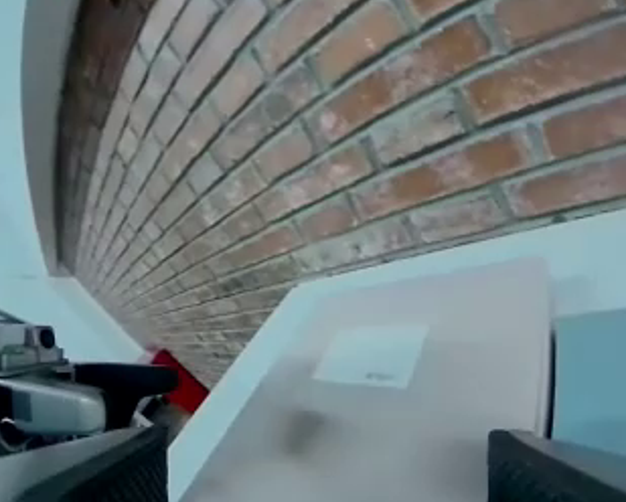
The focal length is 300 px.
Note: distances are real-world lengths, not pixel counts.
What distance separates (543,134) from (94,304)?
2787mm

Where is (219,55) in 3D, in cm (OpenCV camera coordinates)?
(-13.0, -27.5, 39.2)

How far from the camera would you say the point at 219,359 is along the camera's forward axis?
1.228 metres

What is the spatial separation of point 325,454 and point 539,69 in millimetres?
367

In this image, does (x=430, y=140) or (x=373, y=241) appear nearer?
(x=430, y=140)

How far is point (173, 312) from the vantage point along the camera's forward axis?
3.803 feet

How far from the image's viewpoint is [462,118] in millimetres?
294

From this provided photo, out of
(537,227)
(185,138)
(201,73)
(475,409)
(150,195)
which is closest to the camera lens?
(475,409)

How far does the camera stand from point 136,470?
58mm

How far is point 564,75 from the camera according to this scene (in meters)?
0.217

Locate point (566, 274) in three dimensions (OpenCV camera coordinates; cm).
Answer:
(23.9, 1.7, 23.9)

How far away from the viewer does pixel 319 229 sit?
0.497 m

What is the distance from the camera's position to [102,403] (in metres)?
0.141

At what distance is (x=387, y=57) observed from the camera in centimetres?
29.7

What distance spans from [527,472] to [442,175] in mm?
338

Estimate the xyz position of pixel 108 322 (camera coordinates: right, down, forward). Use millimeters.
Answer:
(-1661, 546, 2188)

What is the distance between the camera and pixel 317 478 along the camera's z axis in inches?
6.10

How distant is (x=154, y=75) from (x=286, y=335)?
1.614ft

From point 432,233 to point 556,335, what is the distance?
10.46 inches

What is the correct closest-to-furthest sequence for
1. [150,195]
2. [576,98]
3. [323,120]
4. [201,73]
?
1. [576,98]
2. [323,120]
3. [201,73]
4. [150,195]

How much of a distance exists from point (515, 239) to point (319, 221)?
28.3cm

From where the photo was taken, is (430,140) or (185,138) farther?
(185,138)
